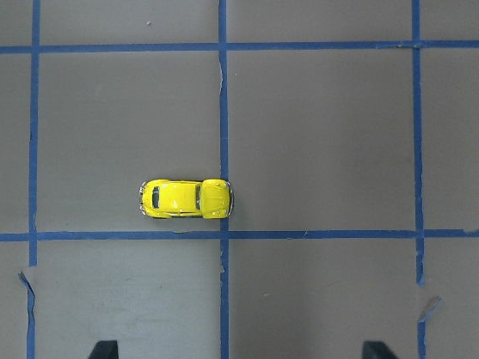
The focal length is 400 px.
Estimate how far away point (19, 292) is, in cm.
49.4
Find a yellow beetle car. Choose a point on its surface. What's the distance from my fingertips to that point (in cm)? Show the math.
Where the fingertips would meet: pixel (236, 350), depth ≈ 16.0 cm
Yellow beetle car: pixel (164, 197), depth ≈ 46.3 cm
Forward = object depth - fingertip depth = 46.3 - 16.0 = 30.3 cm
Right of the fingertips ≈ -6.2 cm
Down from the fingertips ≈ -6.7 cm
Straight-line distance = √(forward² + right² + down²) = √(30.3² + (-6.2)² + (-6.7)²) = 31.6 cm
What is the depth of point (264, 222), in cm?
49.4
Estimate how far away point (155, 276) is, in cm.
49.3
